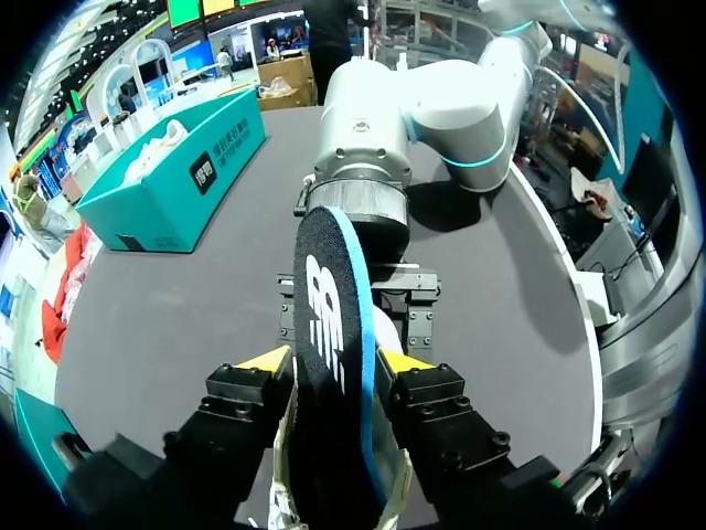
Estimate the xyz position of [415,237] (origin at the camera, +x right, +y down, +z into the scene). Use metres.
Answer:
(0.096, -0.033, 0.301)

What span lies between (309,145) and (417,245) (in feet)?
1.113

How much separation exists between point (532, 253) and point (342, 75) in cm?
37.4

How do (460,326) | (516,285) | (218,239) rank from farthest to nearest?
1. (218,239)
2. (516,285)
3. (460,326)

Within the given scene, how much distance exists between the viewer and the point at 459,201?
346 millimetres

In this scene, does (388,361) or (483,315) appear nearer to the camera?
(388,361)

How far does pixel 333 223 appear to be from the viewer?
0.331 ft

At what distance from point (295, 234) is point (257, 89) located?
108.58 inches

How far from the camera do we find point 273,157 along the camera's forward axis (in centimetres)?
44.3

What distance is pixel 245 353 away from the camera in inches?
8.59

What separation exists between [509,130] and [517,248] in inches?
6.96

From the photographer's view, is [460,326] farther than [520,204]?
No

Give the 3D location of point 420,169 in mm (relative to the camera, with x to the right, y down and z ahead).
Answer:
(146, -176, 400)

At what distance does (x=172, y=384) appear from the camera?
0.190 metres

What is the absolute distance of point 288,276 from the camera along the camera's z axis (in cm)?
19.6

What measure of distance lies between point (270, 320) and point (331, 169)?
167 mm

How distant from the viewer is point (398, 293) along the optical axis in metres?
0.179

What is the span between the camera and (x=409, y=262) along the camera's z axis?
0.279 metres

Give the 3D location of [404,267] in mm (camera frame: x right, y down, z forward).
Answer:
(47, 4, 175)

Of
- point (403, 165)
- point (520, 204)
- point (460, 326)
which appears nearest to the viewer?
point (403, 165)

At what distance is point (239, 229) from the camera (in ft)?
1.061

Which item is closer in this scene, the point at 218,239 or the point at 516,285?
the point at 516,285

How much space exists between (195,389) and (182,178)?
0.272 m
